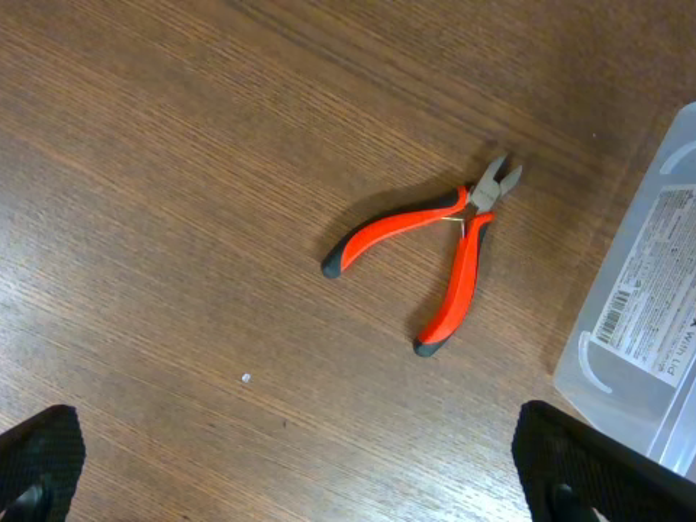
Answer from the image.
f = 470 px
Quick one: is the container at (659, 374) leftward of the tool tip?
No

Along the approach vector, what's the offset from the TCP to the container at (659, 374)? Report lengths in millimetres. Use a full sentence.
The fingertips would draw level with the container at (659, 374) after a forward move of 80 millimetres.

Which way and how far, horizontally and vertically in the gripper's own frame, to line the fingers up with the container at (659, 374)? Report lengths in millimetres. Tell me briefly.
Move 146 millimetres to the right and 53 millimetres down.

